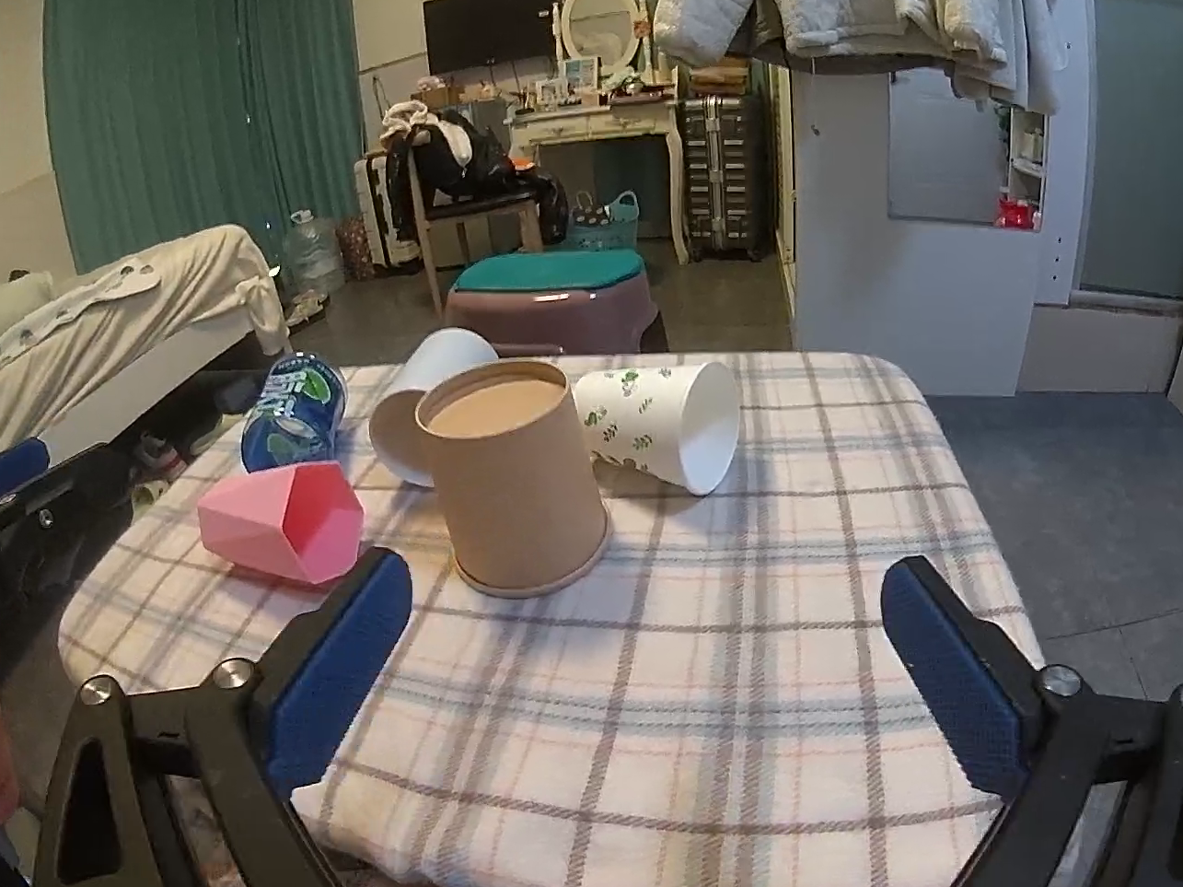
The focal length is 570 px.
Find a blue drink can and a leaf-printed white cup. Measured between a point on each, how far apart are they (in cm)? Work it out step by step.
Blue drink can: pixel (295, 409), depth ≈ 31.3 cm
Leaf-printed white cup: pixel (664, 423), depth ≈ 28.1 cm
Difference across the image ≈ 23.3 cm
Depth difference = 31.3 − 28.1 = 3.2 cm
Straight-line distance = √(difference across the image² + depth difference²) = √(23.3² + 3.2²) = 23.5 cm
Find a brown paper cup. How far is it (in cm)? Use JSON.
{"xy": [516, 478], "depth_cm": 23.1}
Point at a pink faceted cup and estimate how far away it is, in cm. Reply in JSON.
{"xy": [286, 524], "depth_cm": 22.8}
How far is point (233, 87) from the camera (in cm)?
250.8
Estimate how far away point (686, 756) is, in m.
0.18
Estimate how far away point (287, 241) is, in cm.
246.2
